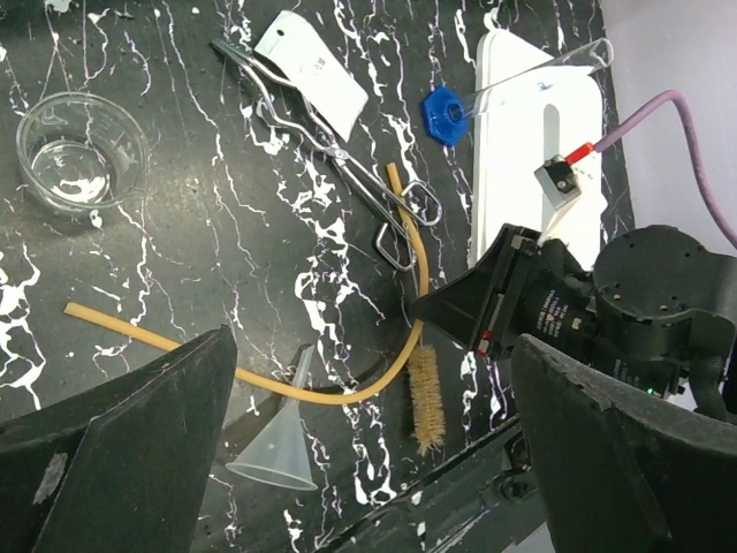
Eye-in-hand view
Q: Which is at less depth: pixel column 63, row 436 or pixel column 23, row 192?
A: Pixel column 63, row 436.
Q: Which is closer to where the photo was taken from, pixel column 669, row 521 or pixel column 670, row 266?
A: I'd say pixel column 669, row 521.
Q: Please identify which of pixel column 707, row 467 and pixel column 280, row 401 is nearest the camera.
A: It looks like pixel column 707, row 467 is nearer.
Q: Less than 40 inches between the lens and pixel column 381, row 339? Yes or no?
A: yes
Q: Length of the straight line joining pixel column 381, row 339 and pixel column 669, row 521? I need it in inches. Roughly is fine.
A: Straight line: 15 inches.
